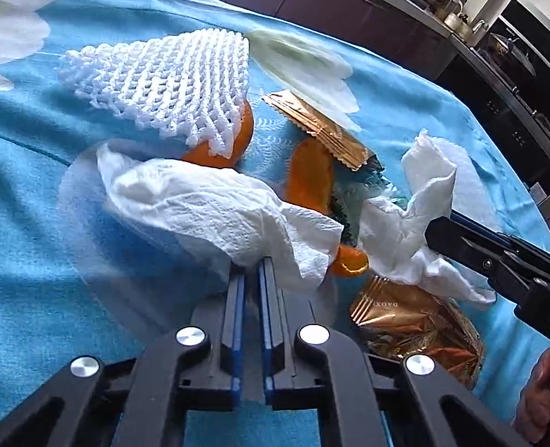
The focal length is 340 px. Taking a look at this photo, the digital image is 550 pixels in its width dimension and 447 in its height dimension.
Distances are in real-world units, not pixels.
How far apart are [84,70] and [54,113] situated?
29 millimetres

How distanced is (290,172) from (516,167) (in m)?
1.494

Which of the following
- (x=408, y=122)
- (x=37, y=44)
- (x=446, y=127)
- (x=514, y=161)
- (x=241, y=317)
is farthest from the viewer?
(x=514, y=161)

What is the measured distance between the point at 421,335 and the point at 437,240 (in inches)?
1.96

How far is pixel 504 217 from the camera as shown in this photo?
0.364 metres

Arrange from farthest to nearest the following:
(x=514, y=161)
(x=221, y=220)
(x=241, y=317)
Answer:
(x=514, y=161), (x=221, y=220), (x=241, y=317)

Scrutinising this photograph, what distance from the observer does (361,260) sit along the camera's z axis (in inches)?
6.31

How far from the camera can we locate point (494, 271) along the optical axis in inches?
5.74

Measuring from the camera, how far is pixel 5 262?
9.8cm

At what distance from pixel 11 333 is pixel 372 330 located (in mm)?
150

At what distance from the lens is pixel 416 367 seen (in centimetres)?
6.9

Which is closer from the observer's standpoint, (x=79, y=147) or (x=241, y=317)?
(x=241, y=317)

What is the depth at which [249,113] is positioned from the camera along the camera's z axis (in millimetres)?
191

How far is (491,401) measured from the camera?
18.3 centimetres

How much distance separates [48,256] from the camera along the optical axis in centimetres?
11.0

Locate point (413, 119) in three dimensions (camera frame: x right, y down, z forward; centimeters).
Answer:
(16.9, -12.0, 37.7)

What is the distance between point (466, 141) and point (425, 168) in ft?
1.198

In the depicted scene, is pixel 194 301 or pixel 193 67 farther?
pixel 193 67

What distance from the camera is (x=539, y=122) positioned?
110.4cm

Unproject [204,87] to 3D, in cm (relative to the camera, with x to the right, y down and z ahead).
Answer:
(-3.7, -7.0, 16.6)

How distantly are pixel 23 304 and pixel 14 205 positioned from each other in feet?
0.141

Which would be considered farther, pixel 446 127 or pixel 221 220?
pixel 446 127

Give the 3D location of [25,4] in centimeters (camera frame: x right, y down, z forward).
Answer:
(-18.3, -15.6, 16.3)
